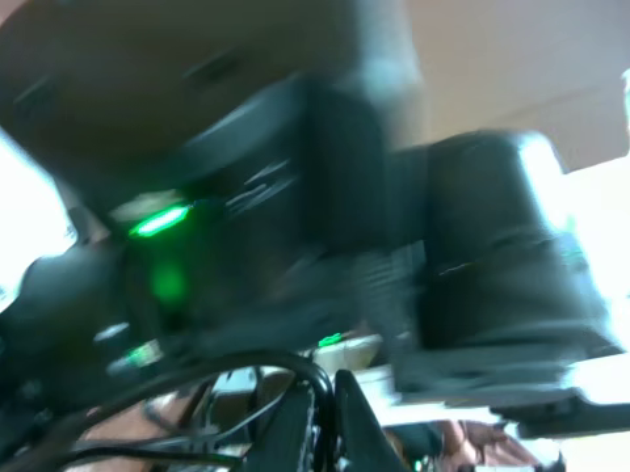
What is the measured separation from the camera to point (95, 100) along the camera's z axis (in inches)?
2.82

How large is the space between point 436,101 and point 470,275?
73.9cm

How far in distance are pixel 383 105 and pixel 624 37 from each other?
846mm

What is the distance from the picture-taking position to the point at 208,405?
1.660 ft

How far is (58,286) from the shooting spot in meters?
0.131

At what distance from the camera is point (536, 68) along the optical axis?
0.729m

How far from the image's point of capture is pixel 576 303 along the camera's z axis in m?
0.117

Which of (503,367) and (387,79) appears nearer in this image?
(387,79)

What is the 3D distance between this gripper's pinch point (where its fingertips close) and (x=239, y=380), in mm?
489

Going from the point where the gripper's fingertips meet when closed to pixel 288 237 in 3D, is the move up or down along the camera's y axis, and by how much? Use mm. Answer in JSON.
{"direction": "up", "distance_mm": 34}

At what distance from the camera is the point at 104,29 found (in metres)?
0.075

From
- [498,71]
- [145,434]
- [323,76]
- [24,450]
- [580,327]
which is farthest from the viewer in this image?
[498,71]

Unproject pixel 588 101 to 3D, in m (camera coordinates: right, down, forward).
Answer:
(0.488, -0.240, 0.738)

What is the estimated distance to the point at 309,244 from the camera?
98mm

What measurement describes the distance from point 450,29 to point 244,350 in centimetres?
76.4

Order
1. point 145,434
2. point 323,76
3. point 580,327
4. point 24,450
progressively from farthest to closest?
point 145,434 > point 24,450 > point 580,327 > point 323,76

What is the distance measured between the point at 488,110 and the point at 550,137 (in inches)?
5.03

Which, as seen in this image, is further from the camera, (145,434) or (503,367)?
(145,434)

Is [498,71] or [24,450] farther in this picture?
[498,71]

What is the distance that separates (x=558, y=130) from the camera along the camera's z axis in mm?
771

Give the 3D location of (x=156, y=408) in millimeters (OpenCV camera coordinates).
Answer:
(-172, 188, 466)

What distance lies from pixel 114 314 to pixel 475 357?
10.5 cm

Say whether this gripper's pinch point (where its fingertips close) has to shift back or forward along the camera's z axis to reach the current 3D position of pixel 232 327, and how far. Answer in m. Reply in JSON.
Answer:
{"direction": "forward", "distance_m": 0.023}

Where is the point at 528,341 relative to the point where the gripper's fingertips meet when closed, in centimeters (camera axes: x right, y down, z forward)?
(5.7, -0.5, 2.0)

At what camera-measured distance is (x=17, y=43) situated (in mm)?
77

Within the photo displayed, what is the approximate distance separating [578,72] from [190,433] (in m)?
0.819

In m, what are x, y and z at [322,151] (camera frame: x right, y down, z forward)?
(0.001, -0.015, 0.078)
